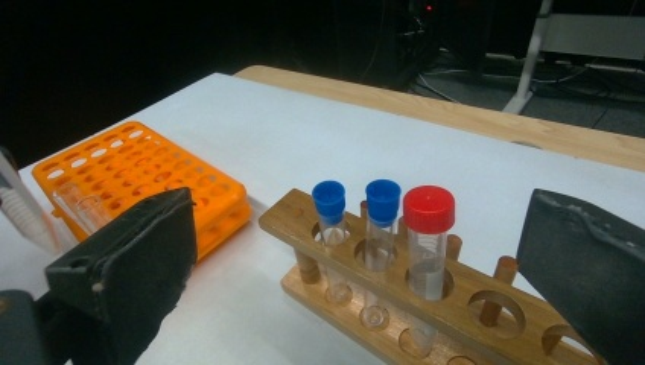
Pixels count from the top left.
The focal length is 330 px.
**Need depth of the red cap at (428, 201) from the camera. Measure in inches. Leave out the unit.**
5.3

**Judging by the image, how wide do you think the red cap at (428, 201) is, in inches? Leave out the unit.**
0.8

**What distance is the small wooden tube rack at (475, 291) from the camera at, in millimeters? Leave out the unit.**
152

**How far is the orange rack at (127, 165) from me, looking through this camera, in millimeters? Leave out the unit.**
343

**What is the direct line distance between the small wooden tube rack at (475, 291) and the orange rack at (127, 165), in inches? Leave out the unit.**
13.4

